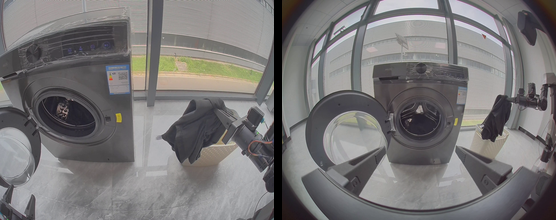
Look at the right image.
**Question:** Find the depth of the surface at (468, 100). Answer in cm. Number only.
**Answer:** 108.6

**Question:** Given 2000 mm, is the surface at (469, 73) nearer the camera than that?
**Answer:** yep

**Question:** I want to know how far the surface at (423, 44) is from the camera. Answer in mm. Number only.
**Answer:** 851

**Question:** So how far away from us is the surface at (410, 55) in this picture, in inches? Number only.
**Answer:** 35.5

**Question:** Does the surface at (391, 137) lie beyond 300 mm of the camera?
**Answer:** yep

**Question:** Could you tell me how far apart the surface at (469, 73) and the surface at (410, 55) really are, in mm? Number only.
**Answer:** 940

